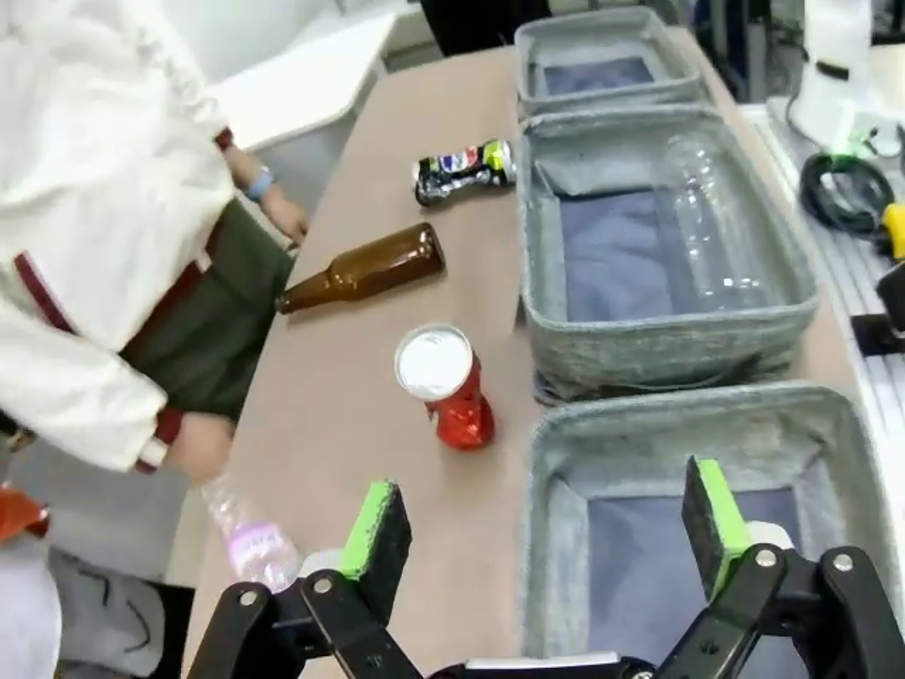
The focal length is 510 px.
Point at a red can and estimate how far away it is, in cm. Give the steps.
Position in the image: (439, 367)
Edge pixels: (422, 402), (480, 371)
Size in pixels = √((480 - 422)² + (402 - 371)²) = 66 px
Actual size ≈ 4.2 cm
Depth = focal length · actual size / size in pixels = 510 · 4.2 / 66 = 32.5 cm
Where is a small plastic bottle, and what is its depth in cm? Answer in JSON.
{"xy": [265, 558], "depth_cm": 35.8}
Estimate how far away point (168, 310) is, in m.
0.537
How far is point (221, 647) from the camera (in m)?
0.079
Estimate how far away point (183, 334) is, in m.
0.558
